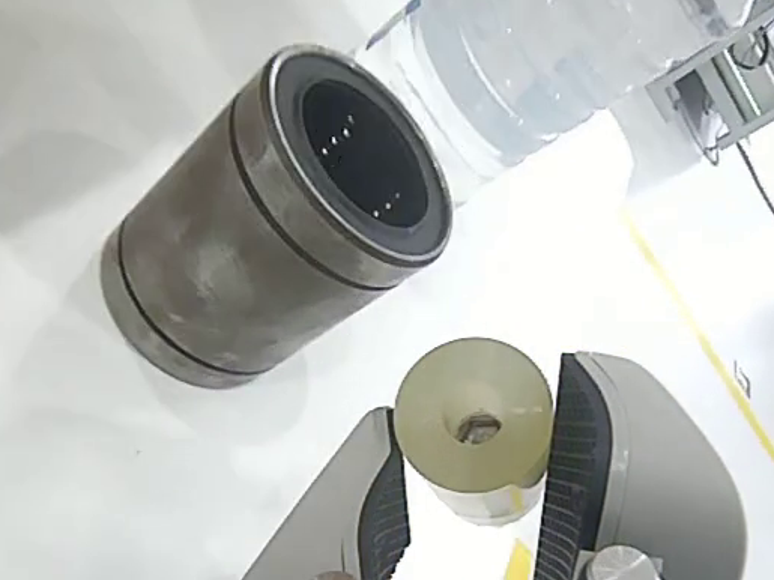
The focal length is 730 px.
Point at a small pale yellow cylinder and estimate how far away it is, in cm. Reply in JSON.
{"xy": [469, 404], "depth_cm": 11.5}
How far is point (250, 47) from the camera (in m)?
0.241
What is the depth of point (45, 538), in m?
0.142
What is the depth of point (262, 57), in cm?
24.3
